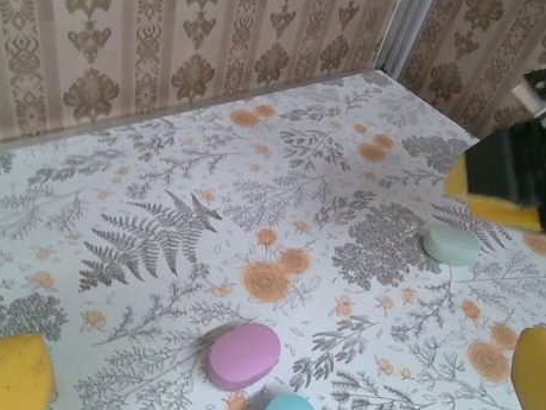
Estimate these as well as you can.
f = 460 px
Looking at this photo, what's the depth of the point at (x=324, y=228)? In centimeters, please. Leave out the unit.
51.1
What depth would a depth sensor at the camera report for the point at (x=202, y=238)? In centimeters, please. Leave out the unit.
46.3
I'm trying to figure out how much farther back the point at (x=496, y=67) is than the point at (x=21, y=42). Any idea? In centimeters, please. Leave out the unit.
27.8
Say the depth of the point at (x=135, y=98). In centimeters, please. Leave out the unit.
59.8
